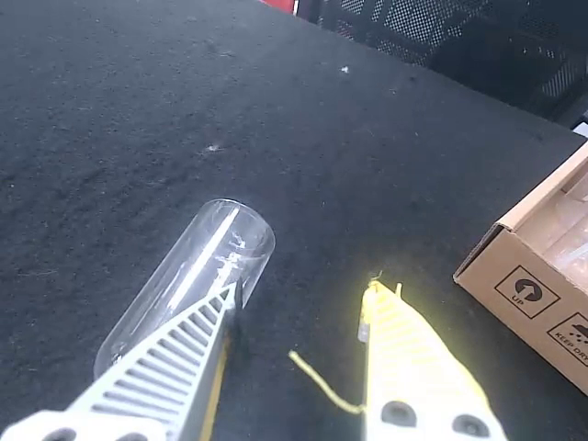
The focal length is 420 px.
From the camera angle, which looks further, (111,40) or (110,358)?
(111,40)

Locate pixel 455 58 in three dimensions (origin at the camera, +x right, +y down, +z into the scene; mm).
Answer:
(230, -211, 564)

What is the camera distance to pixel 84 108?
10.63 inches

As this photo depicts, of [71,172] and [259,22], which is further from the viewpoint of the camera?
[259,22]

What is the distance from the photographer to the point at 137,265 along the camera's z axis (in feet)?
0.685

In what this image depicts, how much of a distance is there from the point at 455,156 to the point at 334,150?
92 mm

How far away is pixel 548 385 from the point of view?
0.207 m

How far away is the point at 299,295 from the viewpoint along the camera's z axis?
0.214 meters

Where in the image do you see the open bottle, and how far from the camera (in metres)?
(192, 268), 0.205 metres

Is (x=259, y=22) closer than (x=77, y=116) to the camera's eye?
No

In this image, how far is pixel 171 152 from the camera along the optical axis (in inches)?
10.23

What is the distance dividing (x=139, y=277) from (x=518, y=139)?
30.2cm

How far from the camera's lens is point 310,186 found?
26.3 centimetres

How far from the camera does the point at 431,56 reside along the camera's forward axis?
22.80 inches

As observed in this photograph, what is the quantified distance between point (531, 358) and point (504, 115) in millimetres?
217

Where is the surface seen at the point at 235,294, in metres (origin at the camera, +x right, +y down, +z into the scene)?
(-0.015, 0.024, 0.125)

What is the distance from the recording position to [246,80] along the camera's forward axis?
32.0 cm

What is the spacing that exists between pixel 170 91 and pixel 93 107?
0.173ft
